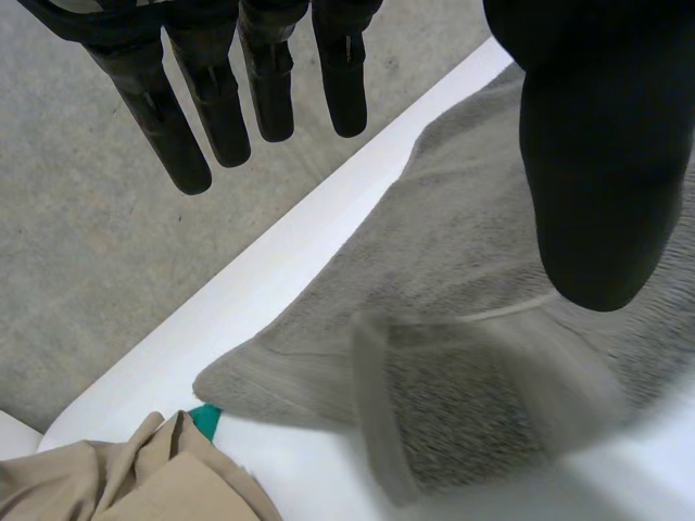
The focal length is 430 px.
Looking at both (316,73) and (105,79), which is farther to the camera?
(316,73)

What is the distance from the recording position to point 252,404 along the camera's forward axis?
329mm

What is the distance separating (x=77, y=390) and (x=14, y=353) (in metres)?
0.099

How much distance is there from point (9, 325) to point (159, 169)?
0.294 m

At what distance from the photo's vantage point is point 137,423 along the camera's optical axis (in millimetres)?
449

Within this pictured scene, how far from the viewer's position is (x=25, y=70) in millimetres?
517

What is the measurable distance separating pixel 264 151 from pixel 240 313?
0.279 meters

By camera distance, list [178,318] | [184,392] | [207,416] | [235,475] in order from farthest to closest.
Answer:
[178,318] → [184,392] → [207,416] → [235,475]

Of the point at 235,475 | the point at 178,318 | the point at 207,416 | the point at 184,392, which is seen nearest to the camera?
the point at 235,475

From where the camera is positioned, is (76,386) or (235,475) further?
(76,386)

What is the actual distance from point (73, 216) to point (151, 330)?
199 mm

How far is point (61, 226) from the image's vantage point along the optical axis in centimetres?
57.4

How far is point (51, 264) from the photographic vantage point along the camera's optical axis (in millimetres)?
582

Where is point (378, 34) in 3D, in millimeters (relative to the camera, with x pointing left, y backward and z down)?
(-48, -681, -370)

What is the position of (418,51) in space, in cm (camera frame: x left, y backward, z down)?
(-11.8, -71.6, -35.9)

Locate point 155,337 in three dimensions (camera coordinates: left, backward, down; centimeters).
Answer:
(28.5, -62.7, 10.8)

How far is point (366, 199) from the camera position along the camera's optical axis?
0.521 meters

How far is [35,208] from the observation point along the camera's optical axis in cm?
55.7

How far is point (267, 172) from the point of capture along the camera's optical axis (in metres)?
0.666

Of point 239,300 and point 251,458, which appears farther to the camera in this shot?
point 239,300

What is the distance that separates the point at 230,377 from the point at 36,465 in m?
0.195

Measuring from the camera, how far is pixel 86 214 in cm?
58.2

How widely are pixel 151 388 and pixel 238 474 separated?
10.82 inches
